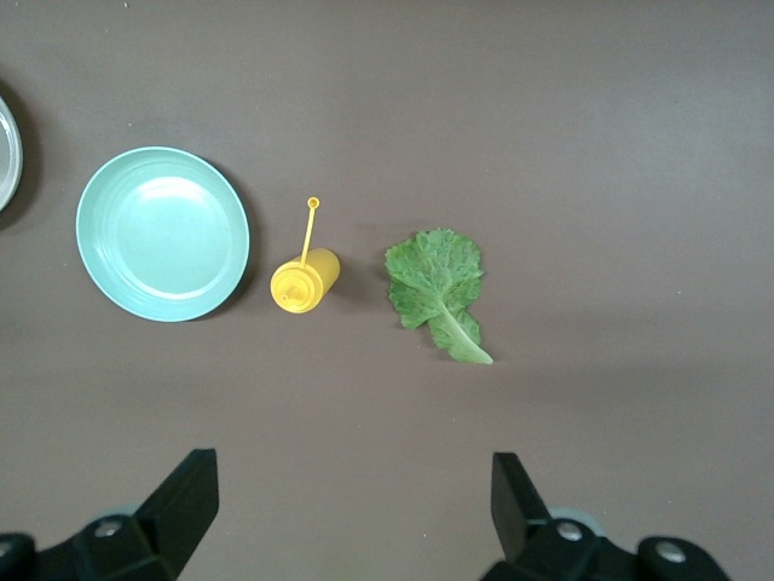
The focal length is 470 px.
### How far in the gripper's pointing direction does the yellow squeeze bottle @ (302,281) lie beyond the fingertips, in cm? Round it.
25cm.

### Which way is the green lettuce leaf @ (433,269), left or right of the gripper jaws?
Right.

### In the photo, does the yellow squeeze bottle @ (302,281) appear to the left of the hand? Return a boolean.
True

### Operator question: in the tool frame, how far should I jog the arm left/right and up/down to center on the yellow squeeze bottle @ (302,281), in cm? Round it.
Left: 6cm, up: 4cm.

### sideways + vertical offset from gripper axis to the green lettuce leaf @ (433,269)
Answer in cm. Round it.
Right: 6cm, up: 4cm.

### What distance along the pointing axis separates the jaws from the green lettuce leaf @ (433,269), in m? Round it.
0.38m.

